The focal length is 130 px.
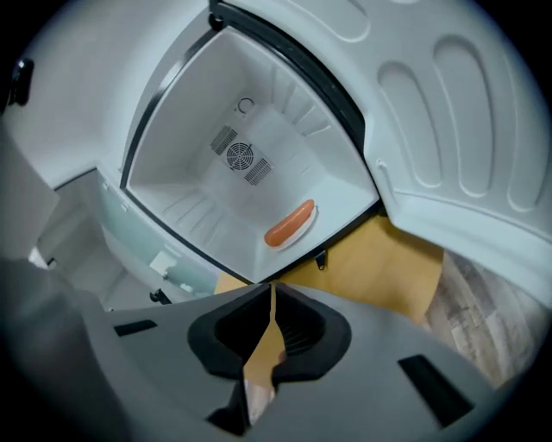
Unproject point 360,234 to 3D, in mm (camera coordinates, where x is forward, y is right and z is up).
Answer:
(269, 196, -34)

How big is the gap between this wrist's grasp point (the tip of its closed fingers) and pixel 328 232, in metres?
0.214

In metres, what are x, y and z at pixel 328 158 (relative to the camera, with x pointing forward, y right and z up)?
(0.308, 0.136, 0.159)

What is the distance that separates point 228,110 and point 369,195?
43.4 cm

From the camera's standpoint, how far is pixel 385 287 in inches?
6.52

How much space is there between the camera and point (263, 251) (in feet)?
1.352

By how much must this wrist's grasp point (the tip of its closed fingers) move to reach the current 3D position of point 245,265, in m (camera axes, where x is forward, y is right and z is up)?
(0.251, -0.080, -0.079)

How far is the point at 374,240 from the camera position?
9.21 inches

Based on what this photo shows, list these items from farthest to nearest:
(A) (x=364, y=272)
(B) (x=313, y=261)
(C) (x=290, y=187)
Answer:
1. (C) (x=290, y=187)
2. (B) (x=313, y=261)
3. (A) (x=364, y=272)

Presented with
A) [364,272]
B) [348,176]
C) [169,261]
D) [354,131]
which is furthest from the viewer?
[169,261]

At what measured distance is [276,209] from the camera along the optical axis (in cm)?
46.3

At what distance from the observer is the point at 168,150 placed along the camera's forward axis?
0.795 feet

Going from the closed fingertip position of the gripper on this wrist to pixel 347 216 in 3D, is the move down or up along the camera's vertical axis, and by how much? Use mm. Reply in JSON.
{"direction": "up", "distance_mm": 60}

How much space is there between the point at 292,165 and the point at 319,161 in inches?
3.40

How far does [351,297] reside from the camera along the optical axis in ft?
0.652

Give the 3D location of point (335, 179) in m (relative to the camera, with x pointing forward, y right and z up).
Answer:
(0.365, 0.182, 0.120)

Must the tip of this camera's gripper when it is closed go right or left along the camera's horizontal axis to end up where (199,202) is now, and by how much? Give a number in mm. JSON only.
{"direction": "left", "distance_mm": 223}

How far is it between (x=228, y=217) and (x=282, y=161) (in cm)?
25.7

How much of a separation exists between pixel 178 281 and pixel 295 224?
2.019m

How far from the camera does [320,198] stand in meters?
0.369

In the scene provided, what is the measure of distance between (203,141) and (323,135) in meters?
0.351

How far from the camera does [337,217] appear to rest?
0.282 m

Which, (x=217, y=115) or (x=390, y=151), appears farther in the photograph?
(x=217, y=115)

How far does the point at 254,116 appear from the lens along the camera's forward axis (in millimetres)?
317

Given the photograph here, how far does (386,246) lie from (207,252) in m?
0.392

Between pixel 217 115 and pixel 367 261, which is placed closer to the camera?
pixel 367 261

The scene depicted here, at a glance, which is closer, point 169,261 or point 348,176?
point 348,176
